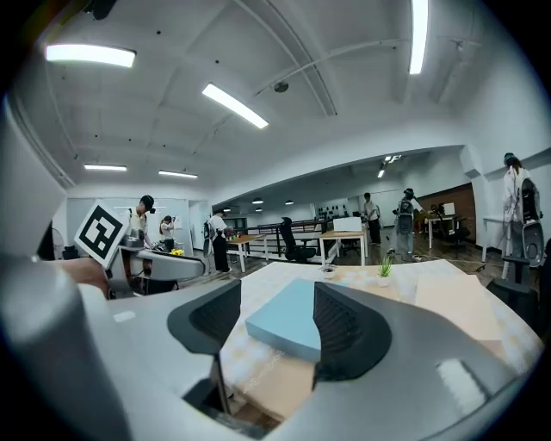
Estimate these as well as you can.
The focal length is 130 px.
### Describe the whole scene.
A gripper with two dark fingers reaches over a table holding a flat blue object, a pale tan piece and a small potted plant. Behind it is a large white room where several people stand near desks and equipment. A black and white square marker is visible on the left.

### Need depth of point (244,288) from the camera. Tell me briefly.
The camera's distance to point (244,288) comes out to 0.63 meters.

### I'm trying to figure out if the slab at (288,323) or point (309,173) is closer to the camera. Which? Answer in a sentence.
Between point (309,173) and the slab at (288,323), the nearer to the camera turns out to be the slab at (288,323).

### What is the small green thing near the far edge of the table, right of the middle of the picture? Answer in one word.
Plant

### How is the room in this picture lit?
By bright white ceiling lights

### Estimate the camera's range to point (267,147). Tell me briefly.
The scene depth at point (267,147) is 3.42 meters.

